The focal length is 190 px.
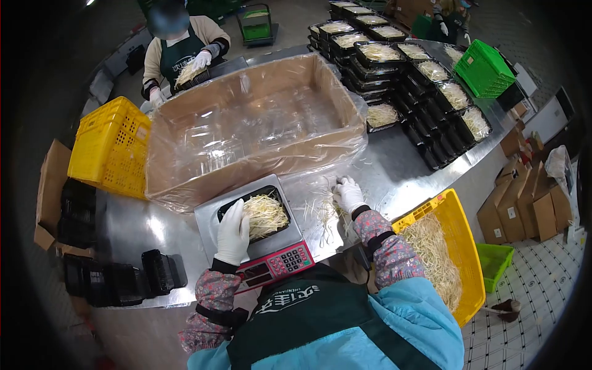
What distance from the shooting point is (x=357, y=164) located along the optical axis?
0.697 m

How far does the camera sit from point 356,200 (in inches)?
21.86

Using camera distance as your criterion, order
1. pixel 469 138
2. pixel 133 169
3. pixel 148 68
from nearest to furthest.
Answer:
pixel 469 138 → pixel 133 169 → pixel 148 68

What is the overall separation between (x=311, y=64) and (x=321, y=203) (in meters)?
0.569

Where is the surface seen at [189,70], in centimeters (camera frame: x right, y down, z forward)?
(-52.9, -52.0, 64.8)

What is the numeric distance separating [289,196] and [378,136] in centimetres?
43.8

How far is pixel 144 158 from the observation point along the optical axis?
1.893ft

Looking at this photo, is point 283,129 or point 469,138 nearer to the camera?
point 469,138

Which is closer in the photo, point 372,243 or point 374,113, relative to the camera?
point 372,243

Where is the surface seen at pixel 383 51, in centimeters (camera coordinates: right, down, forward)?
(27.9, -46.0, 50.1)

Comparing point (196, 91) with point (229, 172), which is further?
point (196, 91)

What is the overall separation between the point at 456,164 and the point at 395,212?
0.456 meters

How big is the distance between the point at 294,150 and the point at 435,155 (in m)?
0.578

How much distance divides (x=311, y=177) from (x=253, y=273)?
384 millimetres

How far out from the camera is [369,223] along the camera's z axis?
451 mm

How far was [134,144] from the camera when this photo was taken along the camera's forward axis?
20.35 inches

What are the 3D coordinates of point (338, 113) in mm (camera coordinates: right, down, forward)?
(133, -263, 683)

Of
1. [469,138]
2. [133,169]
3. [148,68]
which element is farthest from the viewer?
[148,68]

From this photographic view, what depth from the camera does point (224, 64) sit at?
31.09 inches

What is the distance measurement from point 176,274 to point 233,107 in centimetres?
76.5

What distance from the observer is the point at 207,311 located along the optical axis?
0.980 feet

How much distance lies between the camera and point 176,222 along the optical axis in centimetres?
64.1

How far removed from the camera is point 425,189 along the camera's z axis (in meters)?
0.659
